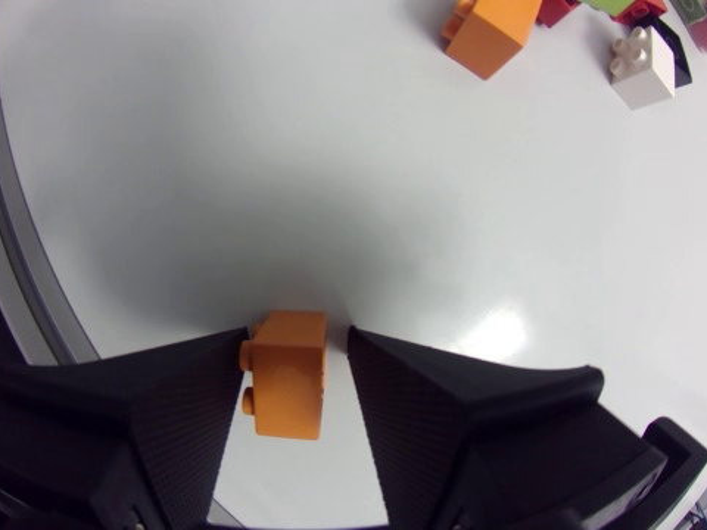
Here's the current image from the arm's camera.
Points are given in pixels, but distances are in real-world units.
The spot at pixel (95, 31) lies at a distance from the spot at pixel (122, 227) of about 101 millimetres.
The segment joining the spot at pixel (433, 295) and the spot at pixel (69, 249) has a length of 151 millimetres.
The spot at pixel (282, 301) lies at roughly 114 millimetres from the camera.
